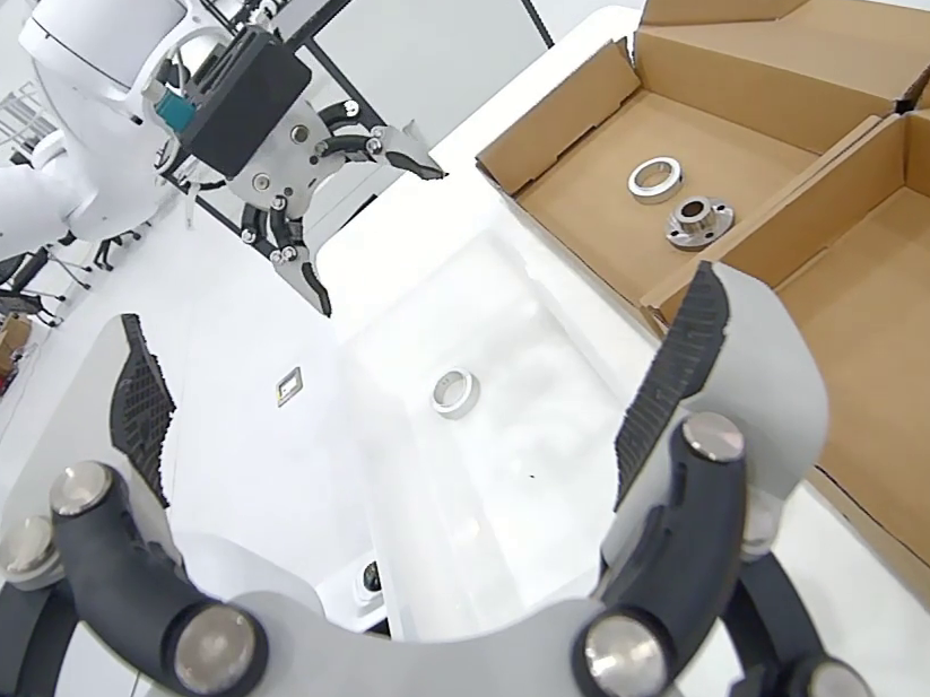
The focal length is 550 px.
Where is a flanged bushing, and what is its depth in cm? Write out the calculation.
Position in the image: (696, 220)
Edges: (669, 242), (724, 203)
Size in the image = √((724 − 669)² + (242 − 203)²) = 67 px
Real size ≈ 5.9 cm
Distance = focal length × real size / size in the image = 550 × 5.9 / 67 = 48.4 cm
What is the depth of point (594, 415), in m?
0.42
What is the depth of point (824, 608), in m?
0.28
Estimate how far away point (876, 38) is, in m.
0.52
